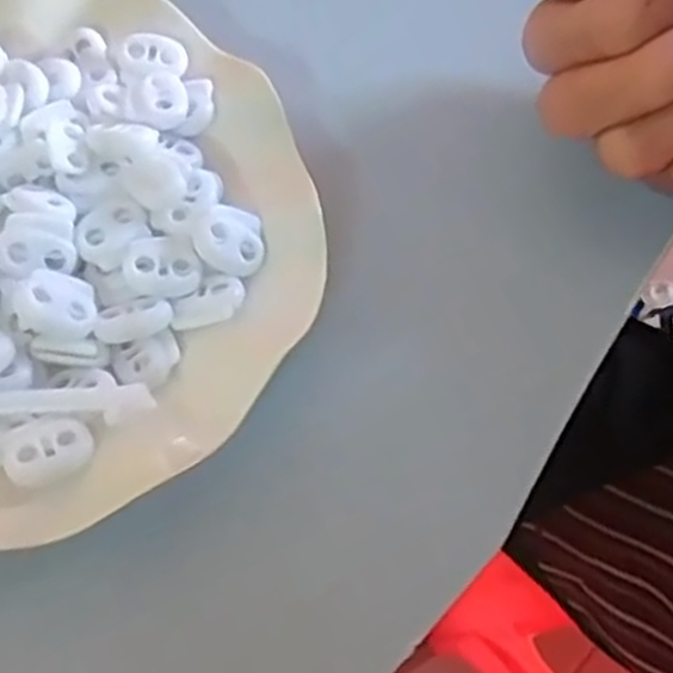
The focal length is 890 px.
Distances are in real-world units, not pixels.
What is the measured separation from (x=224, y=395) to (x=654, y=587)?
27.0 centimetres

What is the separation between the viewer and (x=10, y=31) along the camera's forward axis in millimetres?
277

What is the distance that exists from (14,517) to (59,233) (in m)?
0.08

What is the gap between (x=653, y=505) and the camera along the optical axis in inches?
16.86

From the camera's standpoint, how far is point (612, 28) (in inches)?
9.80

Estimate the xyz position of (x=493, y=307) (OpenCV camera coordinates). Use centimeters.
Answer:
(4.7, -1.0, 28.0)

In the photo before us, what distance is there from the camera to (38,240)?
23.4 cm

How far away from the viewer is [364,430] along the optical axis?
26.3 cm

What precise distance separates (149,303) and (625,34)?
151 millimetres

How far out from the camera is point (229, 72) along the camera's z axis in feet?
0.90

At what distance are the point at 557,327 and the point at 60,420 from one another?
0.490 ft

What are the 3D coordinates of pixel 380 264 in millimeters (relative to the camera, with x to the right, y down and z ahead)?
(13, -23, 278)

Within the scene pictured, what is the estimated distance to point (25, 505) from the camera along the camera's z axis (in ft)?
0.71

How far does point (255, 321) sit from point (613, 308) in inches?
4.46

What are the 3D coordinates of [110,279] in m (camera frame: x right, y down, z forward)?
(-0.064, -0.016, 0.244)

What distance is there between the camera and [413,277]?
11.00 inches

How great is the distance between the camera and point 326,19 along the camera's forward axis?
32.4 centimetres

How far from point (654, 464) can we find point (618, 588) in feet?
0.19
